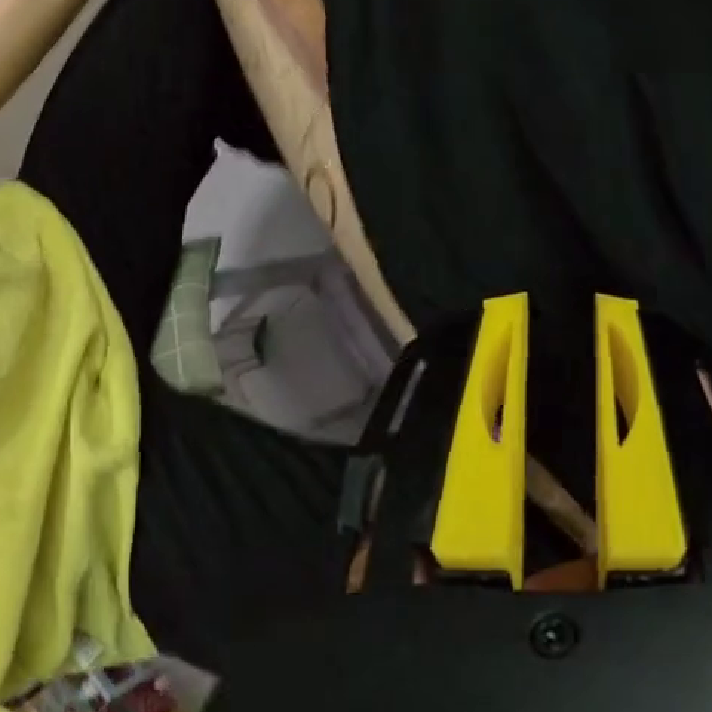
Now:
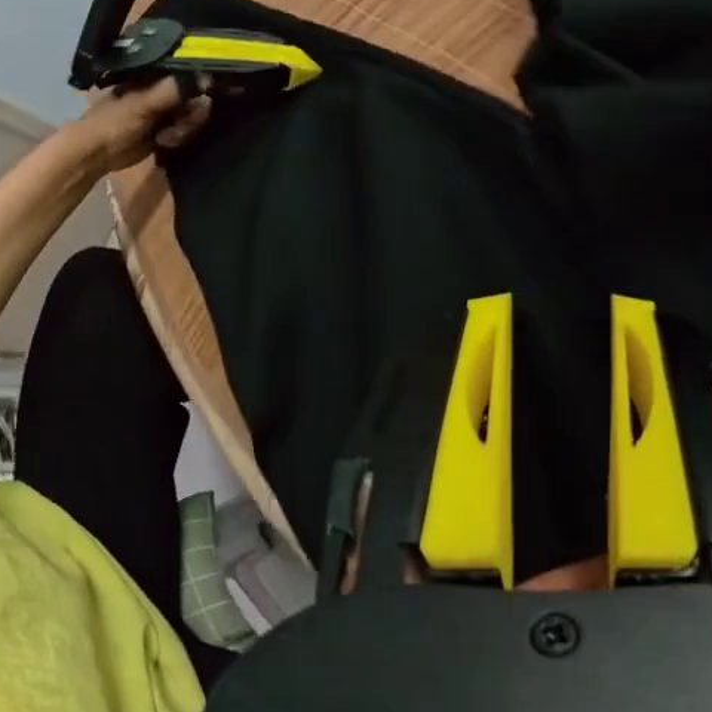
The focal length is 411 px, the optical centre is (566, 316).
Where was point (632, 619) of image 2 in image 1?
on the gripper
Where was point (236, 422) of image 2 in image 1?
[294, 50]
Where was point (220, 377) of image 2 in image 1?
[290, 14]
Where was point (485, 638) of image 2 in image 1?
on the gripper
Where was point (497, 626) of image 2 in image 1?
on the gripper
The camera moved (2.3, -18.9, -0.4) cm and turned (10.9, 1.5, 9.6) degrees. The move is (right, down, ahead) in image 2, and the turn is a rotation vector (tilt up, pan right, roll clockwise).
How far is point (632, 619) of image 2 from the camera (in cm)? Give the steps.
Match in image 1: it moves with the camera, so can't triangulate
Depth by eye: about 4.5 cm
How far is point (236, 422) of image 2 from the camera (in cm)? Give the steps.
Match in image 1: (294, 50)
Lens distortion: too large to triangulate
Depth by eye: about 24.8 cm
